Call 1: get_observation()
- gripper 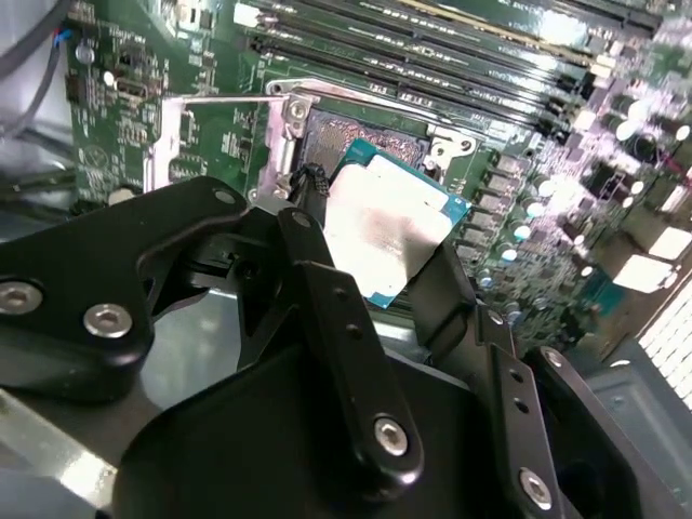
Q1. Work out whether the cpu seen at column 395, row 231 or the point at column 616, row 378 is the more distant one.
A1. the point at column 616, row 378

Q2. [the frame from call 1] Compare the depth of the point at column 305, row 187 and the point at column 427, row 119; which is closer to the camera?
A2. the point at column 305, row 187

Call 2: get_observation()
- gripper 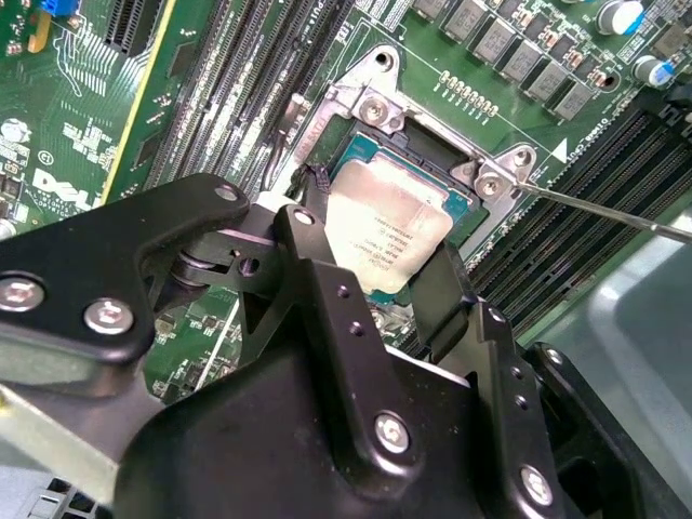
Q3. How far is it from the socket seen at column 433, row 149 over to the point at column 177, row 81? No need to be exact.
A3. 3 inches

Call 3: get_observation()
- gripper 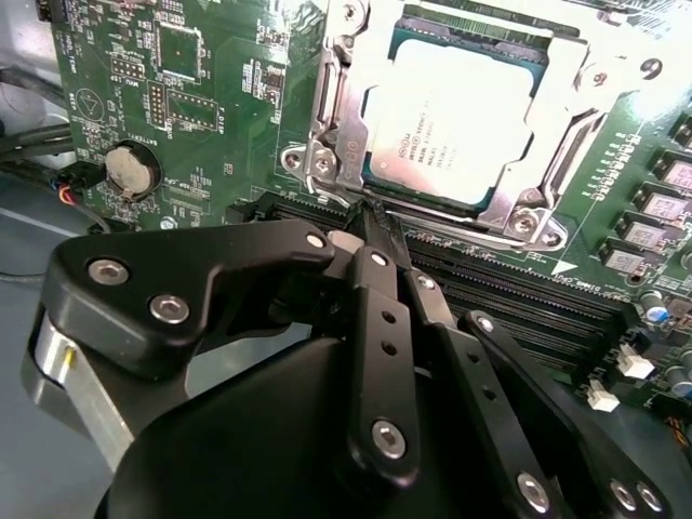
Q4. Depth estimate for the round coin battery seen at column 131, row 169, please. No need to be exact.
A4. 7 inches

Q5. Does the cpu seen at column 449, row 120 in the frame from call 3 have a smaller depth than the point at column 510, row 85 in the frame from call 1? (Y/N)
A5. Y

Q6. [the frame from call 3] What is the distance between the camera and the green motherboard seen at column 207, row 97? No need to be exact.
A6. 6 inches

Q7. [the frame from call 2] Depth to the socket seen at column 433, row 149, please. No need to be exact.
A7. 6 inches

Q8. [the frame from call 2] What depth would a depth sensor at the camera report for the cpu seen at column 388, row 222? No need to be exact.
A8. 6 inches

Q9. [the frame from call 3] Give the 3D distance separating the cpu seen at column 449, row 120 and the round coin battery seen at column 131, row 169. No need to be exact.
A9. 5 inches

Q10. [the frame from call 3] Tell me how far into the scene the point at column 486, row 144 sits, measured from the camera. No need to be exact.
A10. 5 inches

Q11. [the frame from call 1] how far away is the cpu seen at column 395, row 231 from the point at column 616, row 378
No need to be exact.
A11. 6 inches

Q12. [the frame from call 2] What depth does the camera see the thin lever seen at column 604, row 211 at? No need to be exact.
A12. 4 inches

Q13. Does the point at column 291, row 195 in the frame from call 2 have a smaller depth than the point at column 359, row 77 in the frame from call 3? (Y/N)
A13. N

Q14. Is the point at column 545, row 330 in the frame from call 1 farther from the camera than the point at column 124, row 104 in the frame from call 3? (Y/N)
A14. Y

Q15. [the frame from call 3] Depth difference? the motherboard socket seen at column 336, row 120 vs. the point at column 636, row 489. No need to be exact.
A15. 2 inches

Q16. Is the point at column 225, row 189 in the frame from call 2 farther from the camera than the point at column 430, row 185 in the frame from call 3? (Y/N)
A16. N

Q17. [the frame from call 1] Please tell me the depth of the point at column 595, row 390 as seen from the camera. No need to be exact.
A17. 8 inches

